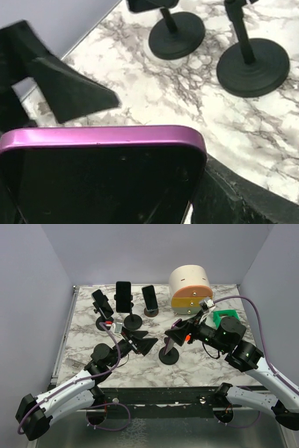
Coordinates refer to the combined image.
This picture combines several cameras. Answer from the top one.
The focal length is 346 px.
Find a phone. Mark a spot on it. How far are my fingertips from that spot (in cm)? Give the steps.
Where the fingertips would meet: pixel (103, 157), depth: about 14.9 cm
Phone: pixel (101, 198), depth: about 13.0 cm
Ahead = object depth - fingertip depth = 13.0 - 14.9 = -1.9 cm
Right of the fingertips: about 0.0 cm
Down from the fingertips: about 1.3 cm
Distance = sqrt(ahead^2 + right^2 + down^2) = sqrt((-1.9)^2 + 0.0^2 + 1.3^2) = 2.3 cm
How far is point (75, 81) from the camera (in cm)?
29.0
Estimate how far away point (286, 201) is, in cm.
8.8
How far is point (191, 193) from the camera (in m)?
0.13
